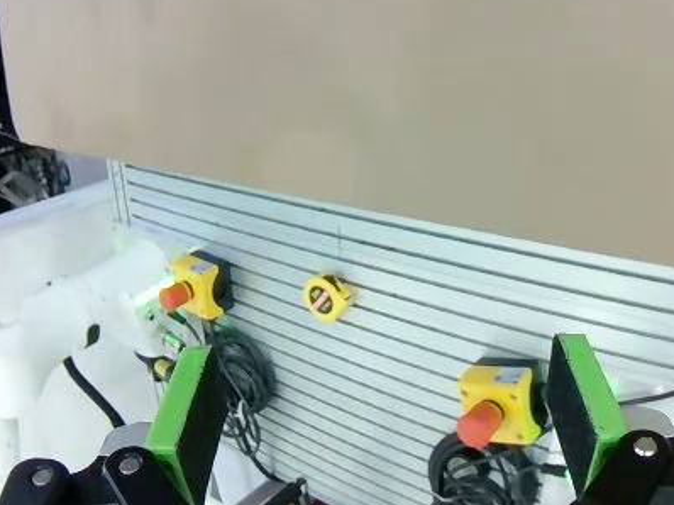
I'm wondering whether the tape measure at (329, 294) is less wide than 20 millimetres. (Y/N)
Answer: N
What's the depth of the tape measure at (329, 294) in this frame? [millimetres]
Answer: 753 millimetres
